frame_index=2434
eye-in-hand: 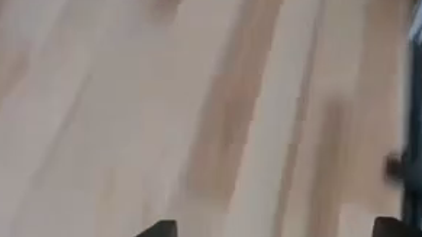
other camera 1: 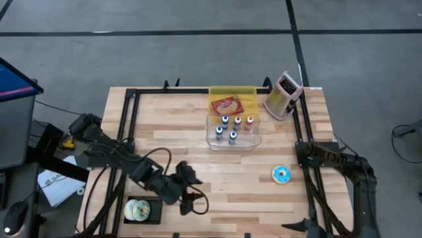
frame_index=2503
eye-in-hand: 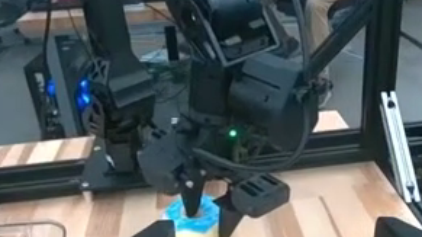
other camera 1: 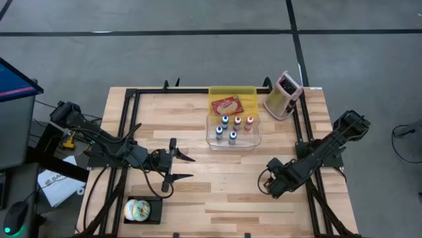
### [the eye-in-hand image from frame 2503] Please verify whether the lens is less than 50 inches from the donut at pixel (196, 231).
Yes

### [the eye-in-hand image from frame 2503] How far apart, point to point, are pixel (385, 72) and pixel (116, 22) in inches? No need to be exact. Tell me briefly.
Straight-line distance, pixel (385, 72) to pixel (116, 22): 14 inches.

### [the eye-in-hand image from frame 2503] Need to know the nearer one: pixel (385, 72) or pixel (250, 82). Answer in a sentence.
When pixel (385, 72) and pixel (250, 82) are compared by distance to the camera, the closer is pixel (250, 82).

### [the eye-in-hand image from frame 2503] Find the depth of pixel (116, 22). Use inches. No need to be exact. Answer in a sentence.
Pixel (116, 22) is at a depth of 23 inches.

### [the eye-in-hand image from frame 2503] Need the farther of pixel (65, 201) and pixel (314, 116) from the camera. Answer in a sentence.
Between pixel (314, 116) and pixel (65, 201), the one that lies farther from the camera is pixel (65, 201).

